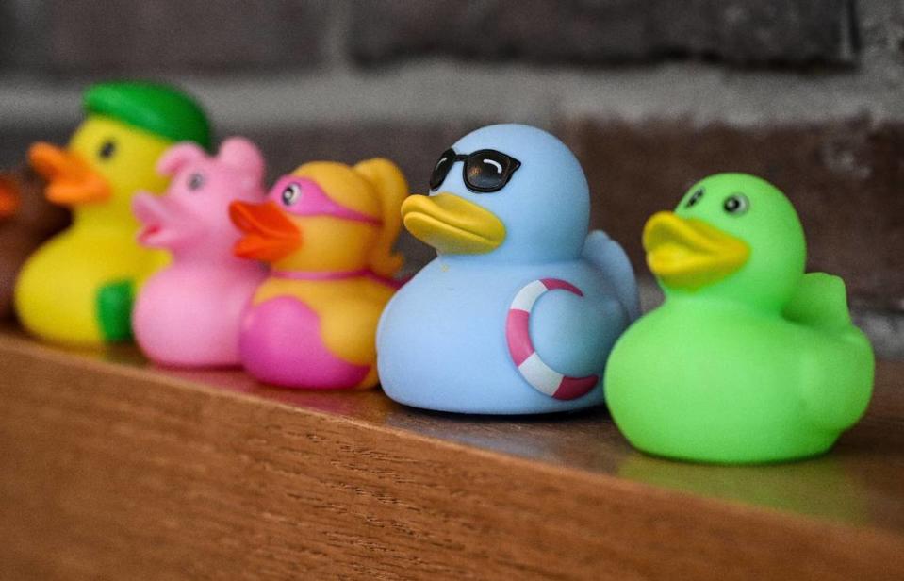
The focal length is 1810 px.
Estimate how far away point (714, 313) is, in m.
0.30
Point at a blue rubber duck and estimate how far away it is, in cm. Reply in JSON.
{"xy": [507, 283], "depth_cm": 32.6}
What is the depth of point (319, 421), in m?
0.33
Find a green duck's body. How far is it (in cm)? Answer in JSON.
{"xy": [741, 362], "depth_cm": 29.1}
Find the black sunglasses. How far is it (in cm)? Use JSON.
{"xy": [477, 170], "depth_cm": 32.7}
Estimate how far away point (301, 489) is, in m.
0.33
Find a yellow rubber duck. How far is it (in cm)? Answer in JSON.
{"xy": [102, 212], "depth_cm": 42.5}
